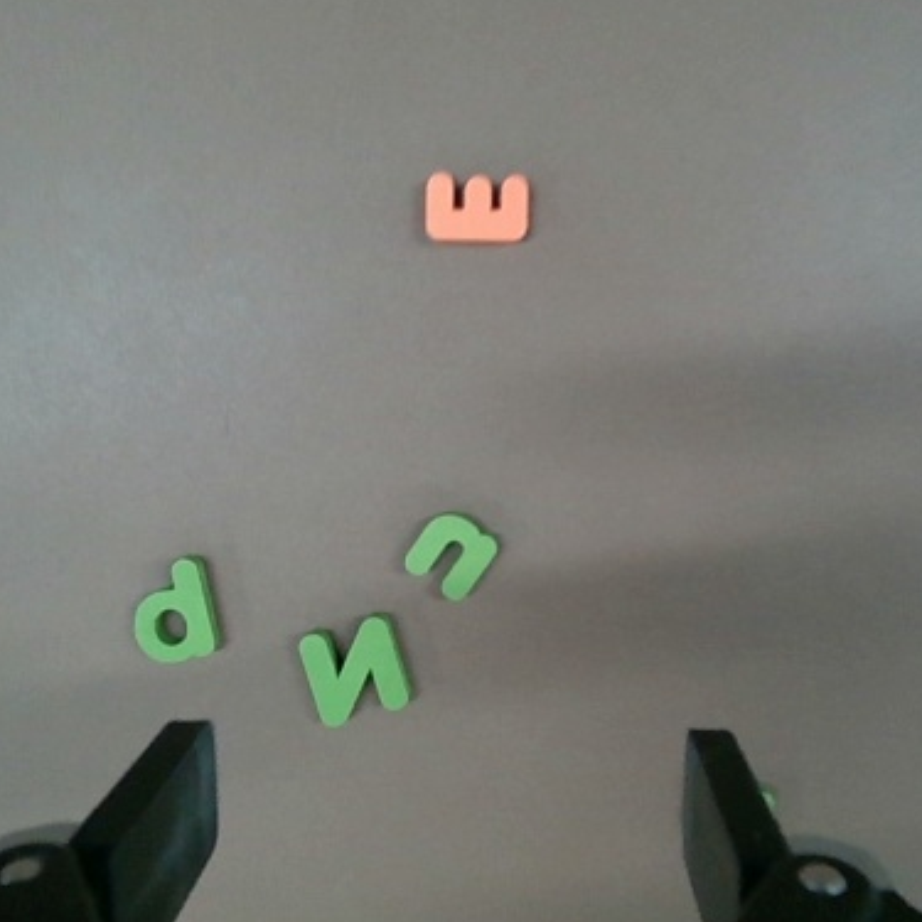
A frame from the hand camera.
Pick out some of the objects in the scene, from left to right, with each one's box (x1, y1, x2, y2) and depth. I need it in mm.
1. green letter: [135, 556, 221, 664]; 306 mm
2. green letter: [297, 615, 411, 728]; 309 mm
3. green letter: [406, 514, 499, 602]; 307 mm
4. orange letter: [425, 172, 531, 243]; 299 mm

